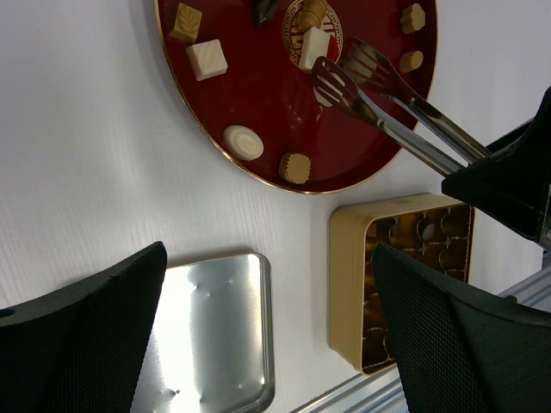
**A tight bounding box around the white square at (313,47) must grow to also include the cream square at (207,58). Which side edge has to be pushed outward, the left or right one?**
left

**Which side of the white square at (313,47), right or left in the camera view, faces away from the cream square at (207,58)?**
right

